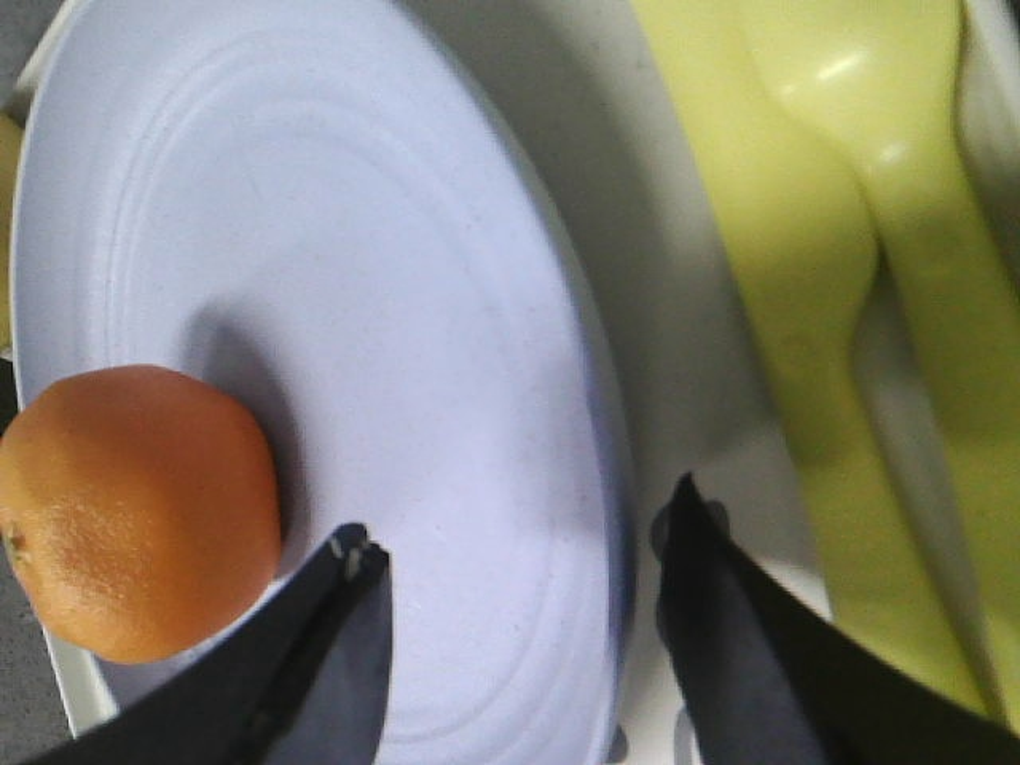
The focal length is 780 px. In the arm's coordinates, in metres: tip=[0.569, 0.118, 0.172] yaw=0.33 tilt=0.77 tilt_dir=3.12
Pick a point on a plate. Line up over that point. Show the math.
Plate: pixel (278, 206)
Where the gripper would land: (617, 537)
Gap right in the image ≈ -0.099 m
Gap up in the image ≈ 0.063 m
Image right, in the arm's axes = (cos(yaw), sin(yaw)) = (cos(0.33), sin(0.33)) = (0.946, 0.324)
Image up, in the arm's axes = (-sin(yaw), cos(yaw)) = (-0.324, 0.946)
Move = gap right × image right + gap up × image up = -0.099 × (0.946, 0.324) + 0.063 × (-0.324, 0.946) = (-0.114, 0.028) m
New position = tip + move = (0.569, 0.118) + (-0.114, 0.028) = (0.455, 0.146) m
Distance to move = √((-0.114)² + 0.028²) = 0.117 m
Lined up to begin with (within 0.02 m)? 0.117 ≥ 0.02, so no
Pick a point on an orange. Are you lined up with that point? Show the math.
Orange: pixel (139, 506)
Where the gripper would land: (617, 537)
Gap right in the image ≈ -0.098 m
Gap up in the image ≈ -0.002 m
Image right, in the arm's axes = (cos(yaw), sin(yaw)) = (cos(0.33), sin(0.33)) = (0.946, 0.324)
Image up, in the arm's axes = (-sin(yaw), cos(yaw)) = (-0.324, 0.946)
Move = gap right × image right + gap up × image up = -0.098 × (0.946, 0.324) + (-0.002) × (-0.324, 0.946) = (-0.092, -0.034) m
New position = tip + move = (0.569, 0.118) + (-0.092, -0.034) = (0.477, 0.084) m
Distance to move = √((-0.092)² + (-0.034)²) = 0.098 m
Lined up (within 0.02 m)? 0.098 ≥ 0.02, so no
